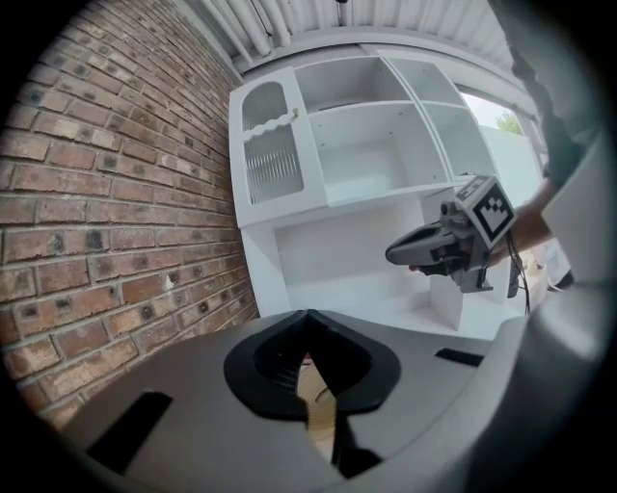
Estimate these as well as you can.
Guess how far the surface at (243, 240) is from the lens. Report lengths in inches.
The camera is separated from the surface at (243, 240) by 18.2 inches.

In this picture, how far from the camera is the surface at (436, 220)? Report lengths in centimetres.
In this image, the depth of the surface at (436, 220) is roughly 44.8 centimetres.

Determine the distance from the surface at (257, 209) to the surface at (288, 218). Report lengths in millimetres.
The straight-line distance between the surface at (257, 209) and the surface at (288, 218) is 99 millimetres.

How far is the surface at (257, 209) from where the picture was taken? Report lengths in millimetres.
The surface at (257, 209) lies at roughly 427 millimetres from the camera.

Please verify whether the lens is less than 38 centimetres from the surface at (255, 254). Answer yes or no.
no

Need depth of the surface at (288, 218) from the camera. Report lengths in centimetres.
The distance from the camera to the surface at (288, 218) is 45.3 centimetres.

